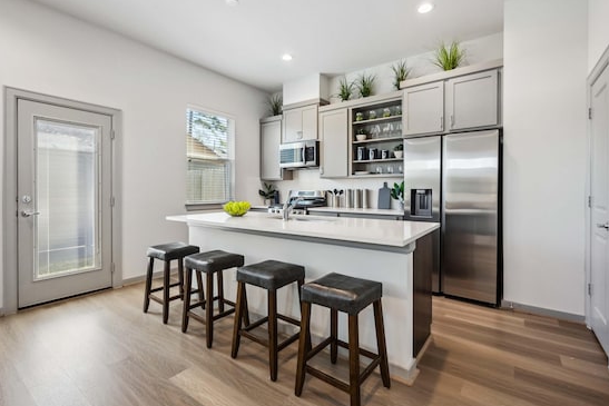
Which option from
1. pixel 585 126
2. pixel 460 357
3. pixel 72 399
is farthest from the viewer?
pixel 585 126

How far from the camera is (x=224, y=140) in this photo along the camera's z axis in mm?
4932

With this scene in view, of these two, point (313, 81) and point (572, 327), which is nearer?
point (572, 327)

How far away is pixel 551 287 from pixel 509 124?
1577 millimetres

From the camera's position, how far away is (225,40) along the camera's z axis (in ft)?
11.9

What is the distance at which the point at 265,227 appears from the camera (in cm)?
221

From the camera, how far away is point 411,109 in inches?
142

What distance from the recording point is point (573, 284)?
2.70m

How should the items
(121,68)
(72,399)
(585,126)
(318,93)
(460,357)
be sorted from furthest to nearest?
(318,93)
(121,68)
(585,126)
(460,357)
(72,399)

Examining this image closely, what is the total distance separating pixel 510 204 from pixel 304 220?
80.4 inches

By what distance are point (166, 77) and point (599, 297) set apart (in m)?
5.02

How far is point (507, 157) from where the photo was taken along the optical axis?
2971 mm

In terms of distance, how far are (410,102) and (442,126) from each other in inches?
19.8

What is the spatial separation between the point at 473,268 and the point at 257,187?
3635mm

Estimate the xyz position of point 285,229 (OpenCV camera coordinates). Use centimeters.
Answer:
(-13, 18, 209)

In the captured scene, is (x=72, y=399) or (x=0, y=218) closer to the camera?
(x=72, y=399)

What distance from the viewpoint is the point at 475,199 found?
309 centimetres

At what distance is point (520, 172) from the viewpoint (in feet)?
9.52

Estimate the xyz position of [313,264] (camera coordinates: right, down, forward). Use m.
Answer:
(0.06, 0.45, 2.22)

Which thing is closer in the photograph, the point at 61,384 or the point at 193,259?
the point at 61,384

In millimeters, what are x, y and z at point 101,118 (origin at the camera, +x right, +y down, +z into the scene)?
(-2303, -962, 3361)

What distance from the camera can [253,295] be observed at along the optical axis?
265 centimetres

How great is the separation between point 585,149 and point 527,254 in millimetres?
1031
